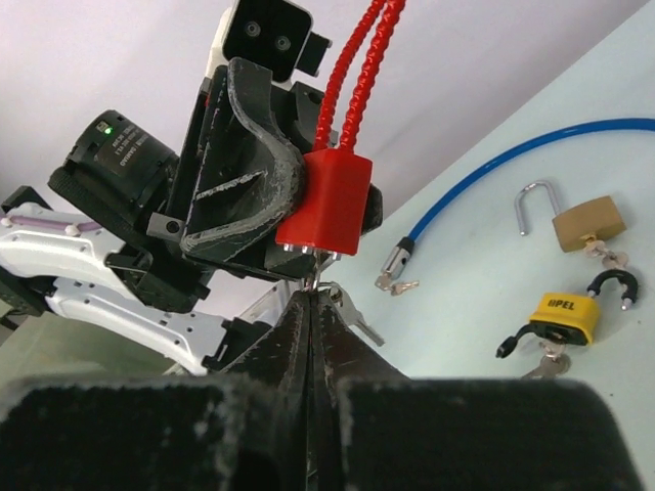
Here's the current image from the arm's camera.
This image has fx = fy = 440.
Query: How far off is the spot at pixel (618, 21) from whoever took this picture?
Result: 70.0 centimeters.
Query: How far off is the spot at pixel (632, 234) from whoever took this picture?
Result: 41.3 centimeters.
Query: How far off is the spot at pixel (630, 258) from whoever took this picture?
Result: 39.9 centimeters.
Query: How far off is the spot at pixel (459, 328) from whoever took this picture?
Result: 47.8 centimeters.
